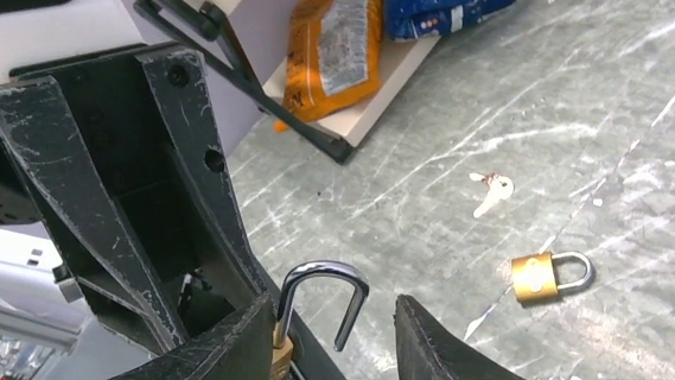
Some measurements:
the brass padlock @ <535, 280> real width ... 4 centimetres.
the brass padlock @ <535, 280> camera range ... 36 centimetres.
